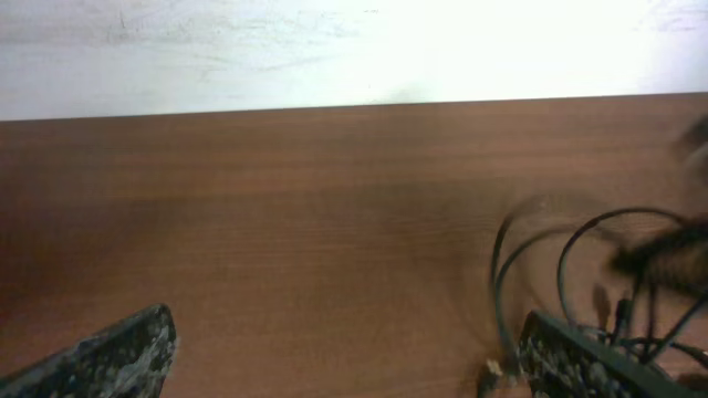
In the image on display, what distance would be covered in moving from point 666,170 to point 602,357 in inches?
23.04

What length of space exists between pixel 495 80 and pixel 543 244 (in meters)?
0.258

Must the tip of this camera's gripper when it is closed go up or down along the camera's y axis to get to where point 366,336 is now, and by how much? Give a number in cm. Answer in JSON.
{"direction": "down", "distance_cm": 10.6}

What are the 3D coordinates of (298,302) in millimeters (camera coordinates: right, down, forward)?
(-60, 110, 383)

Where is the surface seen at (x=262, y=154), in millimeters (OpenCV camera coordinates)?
(-127, -63, 495)

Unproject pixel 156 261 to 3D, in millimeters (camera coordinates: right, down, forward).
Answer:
(-224, 70, 404)

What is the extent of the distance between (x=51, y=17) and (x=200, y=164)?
0.735 ft

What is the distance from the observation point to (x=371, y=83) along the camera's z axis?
52.2cm

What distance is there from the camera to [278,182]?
469mm

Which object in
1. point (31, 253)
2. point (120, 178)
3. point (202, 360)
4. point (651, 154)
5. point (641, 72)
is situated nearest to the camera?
point (202, 360)

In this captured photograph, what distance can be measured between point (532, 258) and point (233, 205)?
1.200 ft

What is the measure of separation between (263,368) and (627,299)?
398 mm

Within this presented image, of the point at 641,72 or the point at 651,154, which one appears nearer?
the point at 651,154

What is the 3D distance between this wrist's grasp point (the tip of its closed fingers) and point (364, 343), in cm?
28.9

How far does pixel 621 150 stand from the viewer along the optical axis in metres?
0.518

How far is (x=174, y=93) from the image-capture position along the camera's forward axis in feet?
1.653

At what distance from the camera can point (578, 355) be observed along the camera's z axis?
7.4 cm

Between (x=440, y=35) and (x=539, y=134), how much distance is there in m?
0.210

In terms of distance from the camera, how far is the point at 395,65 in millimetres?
500

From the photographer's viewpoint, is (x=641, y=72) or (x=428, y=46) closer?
(x=428, y=46)

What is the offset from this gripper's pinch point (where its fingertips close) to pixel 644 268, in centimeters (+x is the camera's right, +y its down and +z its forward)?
(22.3, 1.9, 17.7)

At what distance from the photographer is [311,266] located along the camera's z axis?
1.332 ft

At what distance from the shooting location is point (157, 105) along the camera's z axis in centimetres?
51.9

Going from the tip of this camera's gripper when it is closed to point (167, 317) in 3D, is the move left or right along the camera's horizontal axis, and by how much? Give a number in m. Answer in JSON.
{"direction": "left", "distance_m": 0.047}

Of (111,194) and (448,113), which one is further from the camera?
(448,113)

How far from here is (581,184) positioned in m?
0.482

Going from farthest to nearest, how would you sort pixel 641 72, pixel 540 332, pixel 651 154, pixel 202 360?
1. pixel 641 72
2. pixel 651 154
3. pixel 202 360
4. pixel 540 332
